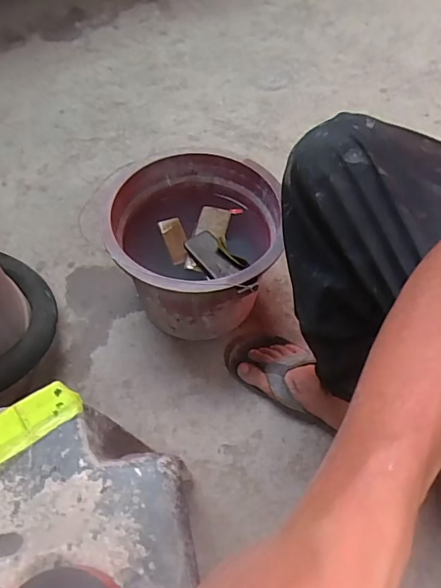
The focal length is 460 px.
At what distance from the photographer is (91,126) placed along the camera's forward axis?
1058mm

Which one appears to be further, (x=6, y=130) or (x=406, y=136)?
(x=6, y=130)

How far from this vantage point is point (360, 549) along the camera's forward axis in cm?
18.7

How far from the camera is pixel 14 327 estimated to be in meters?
0.673

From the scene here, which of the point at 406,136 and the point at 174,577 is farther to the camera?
the point at 406,136

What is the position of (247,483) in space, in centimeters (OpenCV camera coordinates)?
(4.0, 28.0, 67.6)

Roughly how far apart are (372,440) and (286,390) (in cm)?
49.1

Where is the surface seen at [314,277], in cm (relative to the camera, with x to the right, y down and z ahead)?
(9.5, -1.7, 46.3)

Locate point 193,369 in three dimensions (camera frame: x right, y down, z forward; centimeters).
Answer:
(-4.6, 12.6, 77.1)

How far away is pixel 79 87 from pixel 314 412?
903mm

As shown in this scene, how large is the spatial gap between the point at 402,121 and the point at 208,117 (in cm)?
47.6

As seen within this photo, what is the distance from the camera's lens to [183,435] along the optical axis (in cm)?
70.6

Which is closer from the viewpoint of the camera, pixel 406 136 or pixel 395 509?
pixel 395 509

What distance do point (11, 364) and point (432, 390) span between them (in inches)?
22.09

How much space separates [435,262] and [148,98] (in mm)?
971

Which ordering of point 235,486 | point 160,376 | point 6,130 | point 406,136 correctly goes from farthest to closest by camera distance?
point 6,130 → point 160,376 → point 235,486 → point 406,136

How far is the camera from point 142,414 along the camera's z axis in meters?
0.714

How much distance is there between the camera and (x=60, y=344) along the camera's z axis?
0.770m

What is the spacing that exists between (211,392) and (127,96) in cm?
74.0

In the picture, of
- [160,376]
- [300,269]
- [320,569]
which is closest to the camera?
[320,569]

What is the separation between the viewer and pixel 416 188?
391 millimetres

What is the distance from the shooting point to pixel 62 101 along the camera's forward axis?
1062mm

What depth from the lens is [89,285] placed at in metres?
0.841
